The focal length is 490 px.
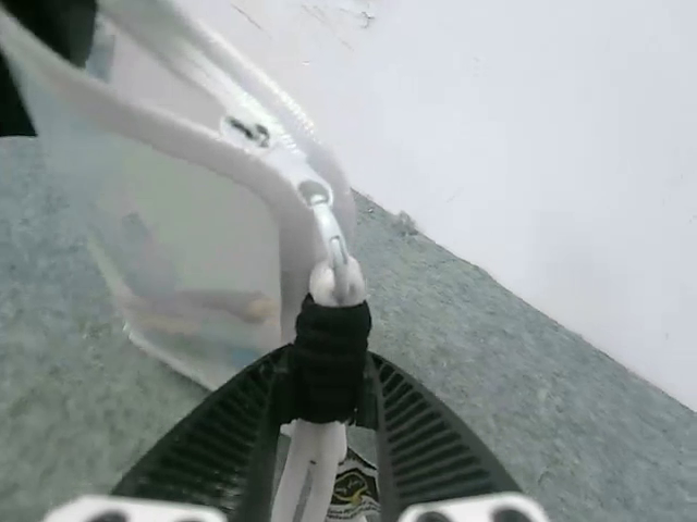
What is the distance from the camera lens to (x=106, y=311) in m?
0.34

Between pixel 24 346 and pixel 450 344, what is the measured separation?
294 mm

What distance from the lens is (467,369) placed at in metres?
0.38

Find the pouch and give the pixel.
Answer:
(186, 238)

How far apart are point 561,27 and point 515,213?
0.16m

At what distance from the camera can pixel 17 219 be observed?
393 millimetres

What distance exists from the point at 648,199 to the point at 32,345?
1.470 feet

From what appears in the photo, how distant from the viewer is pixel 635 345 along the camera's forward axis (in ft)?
1.37

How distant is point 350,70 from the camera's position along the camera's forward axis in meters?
0.58

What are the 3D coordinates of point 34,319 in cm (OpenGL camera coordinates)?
(-20.7, -3.7, -31.5)

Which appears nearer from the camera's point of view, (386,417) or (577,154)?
(386,417)

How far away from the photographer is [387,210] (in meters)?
0.57

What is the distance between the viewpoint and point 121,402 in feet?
0.92

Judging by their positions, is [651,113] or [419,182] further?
[419,182]

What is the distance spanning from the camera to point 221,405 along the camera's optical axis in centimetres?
10.0

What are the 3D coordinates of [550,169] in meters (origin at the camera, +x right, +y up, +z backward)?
(0.171, 0.082, -0.438)

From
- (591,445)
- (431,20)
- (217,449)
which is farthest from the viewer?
(431,20)

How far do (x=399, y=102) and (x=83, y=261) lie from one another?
348 millimetres
